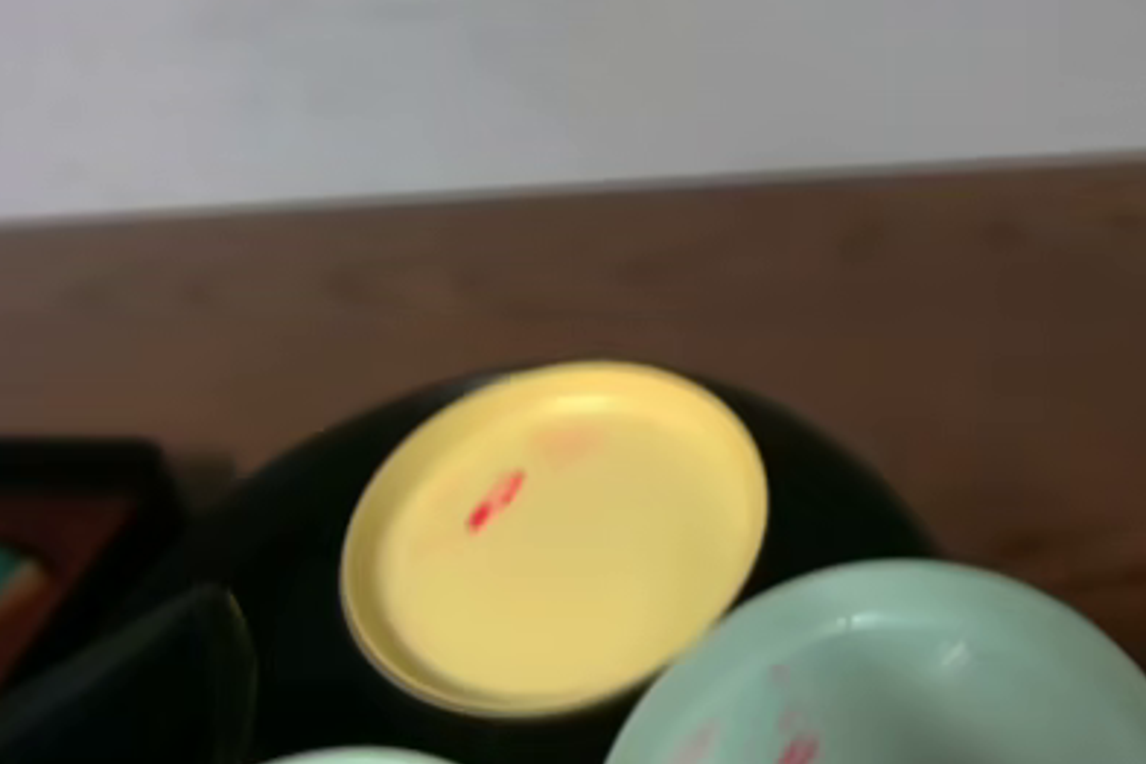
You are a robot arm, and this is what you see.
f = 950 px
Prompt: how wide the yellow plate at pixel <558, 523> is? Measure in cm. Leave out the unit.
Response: 18.0

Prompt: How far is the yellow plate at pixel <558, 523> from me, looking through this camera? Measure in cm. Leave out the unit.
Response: 42.8

